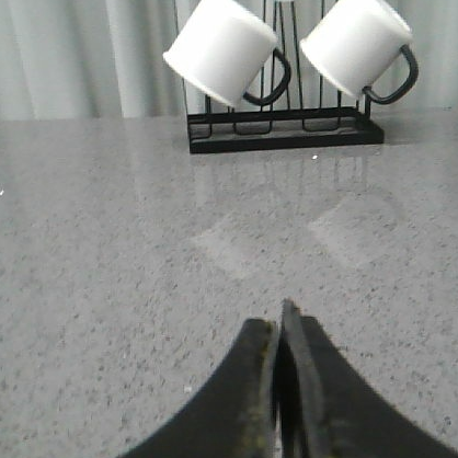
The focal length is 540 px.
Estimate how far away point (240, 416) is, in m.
0.073
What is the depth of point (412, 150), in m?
0.605
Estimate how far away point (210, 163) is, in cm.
56.7
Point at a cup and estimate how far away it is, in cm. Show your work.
Pixel: (224, 44)
Edge pixels: (186, 23), (282, 91)
Span in pixels = sqrt((282 - 186)^2 + (91 - 23)^2) = 118 px
Real span ≈ 12.3 cm
Depth = focal length * real span / span in pixels = 540 * 12.3 / 118 = 56.3 cm
